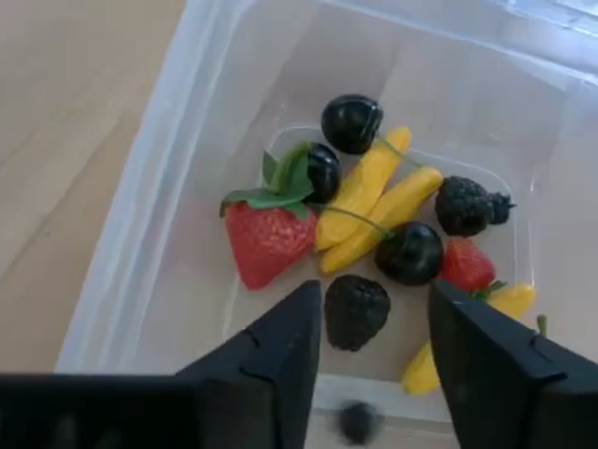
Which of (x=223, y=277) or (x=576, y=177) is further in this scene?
(x=576, y=177)

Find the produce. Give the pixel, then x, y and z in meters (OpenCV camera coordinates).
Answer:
(369, 198), at (0.026, -0.009, 0.147)

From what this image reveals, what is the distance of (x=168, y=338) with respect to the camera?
13.8 cm

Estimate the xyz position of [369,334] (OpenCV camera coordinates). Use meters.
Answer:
(0.024, 0.037, 0.135)

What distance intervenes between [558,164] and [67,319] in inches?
8.46

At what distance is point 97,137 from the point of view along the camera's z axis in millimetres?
159

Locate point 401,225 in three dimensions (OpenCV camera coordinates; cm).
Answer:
(3.9, 0.0, 15.0)

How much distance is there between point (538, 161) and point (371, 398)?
5.28 inches

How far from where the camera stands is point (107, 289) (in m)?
0.141

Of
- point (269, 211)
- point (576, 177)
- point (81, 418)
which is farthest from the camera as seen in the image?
point (576, 177)

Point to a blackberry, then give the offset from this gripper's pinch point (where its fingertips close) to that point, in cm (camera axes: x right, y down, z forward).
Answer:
[358,311], offset (0.2, 0.8, 2.4)

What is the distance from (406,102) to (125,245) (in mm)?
133

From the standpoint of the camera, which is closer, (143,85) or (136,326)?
(136,326)

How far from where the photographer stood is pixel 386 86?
0.185 m

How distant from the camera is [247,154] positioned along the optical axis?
0.538 ft

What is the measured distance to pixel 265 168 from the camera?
14.1 cm

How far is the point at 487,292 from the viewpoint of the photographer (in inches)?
5.85

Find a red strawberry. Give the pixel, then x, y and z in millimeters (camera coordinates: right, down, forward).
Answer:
[265,240], at (-10, 5, 129)

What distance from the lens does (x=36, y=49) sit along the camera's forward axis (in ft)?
0.550

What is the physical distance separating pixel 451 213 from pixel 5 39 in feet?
0.616
